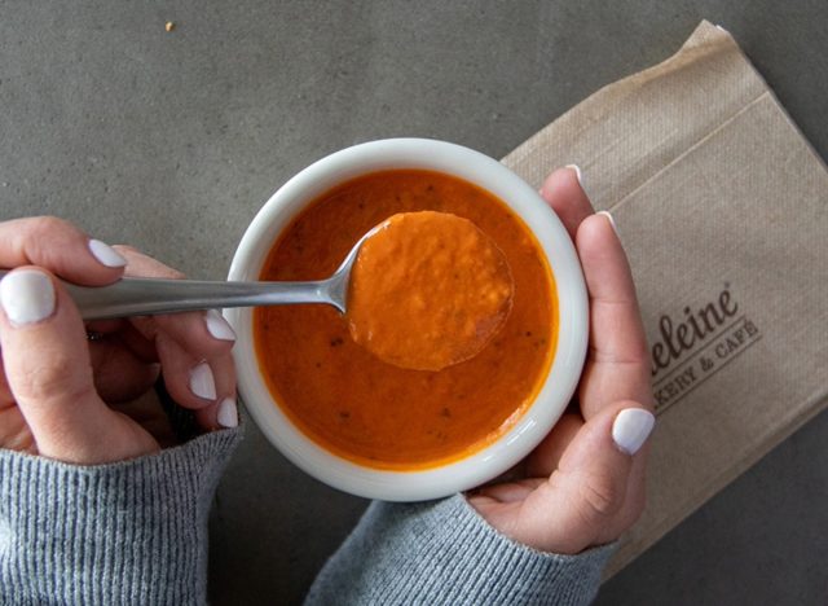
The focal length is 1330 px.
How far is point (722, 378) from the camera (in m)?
0.495
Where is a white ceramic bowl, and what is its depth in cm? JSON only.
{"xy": [554, 380], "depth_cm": 42.5}
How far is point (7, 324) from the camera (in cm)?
35.2
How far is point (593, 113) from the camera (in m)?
0.495
